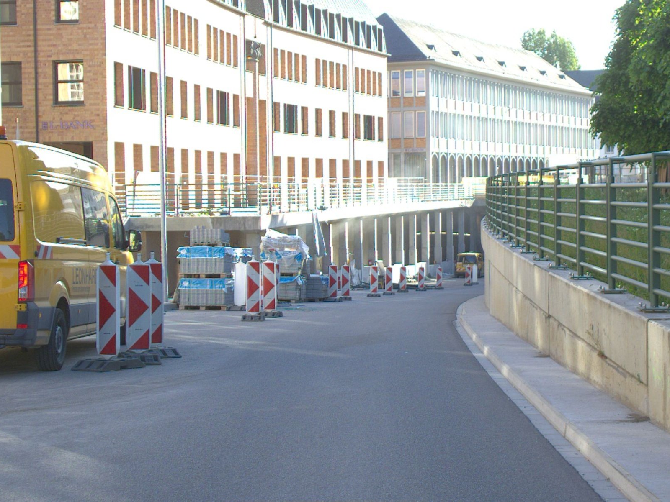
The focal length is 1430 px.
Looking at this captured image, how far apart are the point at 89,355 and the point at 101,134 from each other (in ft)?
162

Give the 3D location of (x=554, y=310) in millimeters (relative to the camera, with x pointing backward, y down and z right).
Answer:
(-17223, 709, 2629)

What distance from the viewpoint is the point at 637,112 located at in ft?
176

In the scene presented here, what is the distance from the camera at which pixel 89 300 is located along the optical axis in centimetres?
1648

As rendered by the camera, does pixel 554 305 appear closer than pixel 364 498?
No

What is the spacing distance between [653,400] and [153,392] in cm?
502

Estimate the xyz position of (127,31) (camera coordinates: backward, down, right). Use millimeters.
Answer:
(-67316, -10280, -9754)

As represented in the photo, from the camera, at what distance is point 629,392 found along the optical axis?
11.9m

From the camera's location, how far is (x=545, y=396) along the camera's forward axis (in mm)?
12872

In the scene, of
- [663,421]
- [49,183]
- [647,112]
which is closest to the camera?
[663,421]

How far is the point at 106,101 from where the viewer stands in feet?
218

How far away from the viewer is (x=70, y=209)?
1635cm

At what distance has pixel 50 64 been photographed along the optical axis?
66.7 metres

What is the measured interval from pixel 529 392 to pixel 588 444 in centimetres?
398

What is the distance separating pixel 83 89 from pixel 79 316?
57581mm

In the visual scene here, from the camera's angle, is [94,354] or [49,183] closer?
[49,183]

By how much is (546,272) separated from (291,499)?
10.5 meters

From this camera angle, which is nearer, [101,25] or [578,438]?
[578,438]

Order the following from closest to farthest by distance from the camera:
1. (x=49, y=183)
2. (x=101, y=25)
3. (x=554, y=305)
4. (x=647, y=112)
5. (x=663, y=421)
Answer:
(x=663, y=421) < (x=49, y=183) < (x=554, y=305) < (x=647, y=112) < (x=101, y=25)

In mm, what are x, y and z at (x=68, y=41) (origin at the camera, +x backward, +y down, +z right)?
(-66556, -9678, -12411)

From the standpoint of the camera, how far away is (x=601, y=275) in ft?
49.4

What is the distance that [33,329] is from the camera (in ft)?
48.4

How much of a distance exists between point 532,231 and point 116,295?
347 inches
